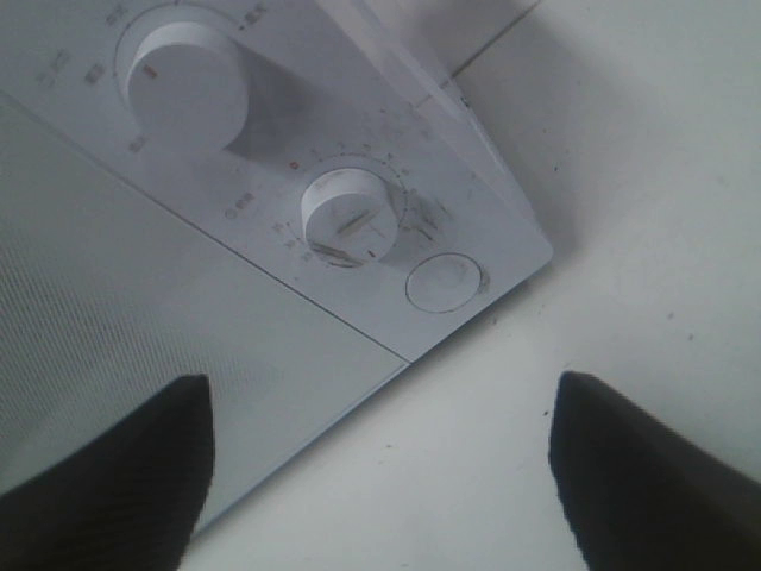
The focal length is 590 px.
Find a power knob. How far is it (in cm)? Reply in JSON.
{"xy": [350, 220], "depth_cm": 22.2}
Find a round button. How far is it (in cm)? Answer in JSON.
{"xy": [445, 282], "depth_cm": 27.1}
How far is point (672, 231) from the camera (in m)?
0.259
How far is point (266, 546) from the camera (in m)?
0.339
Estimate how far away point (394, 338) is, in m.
0.289
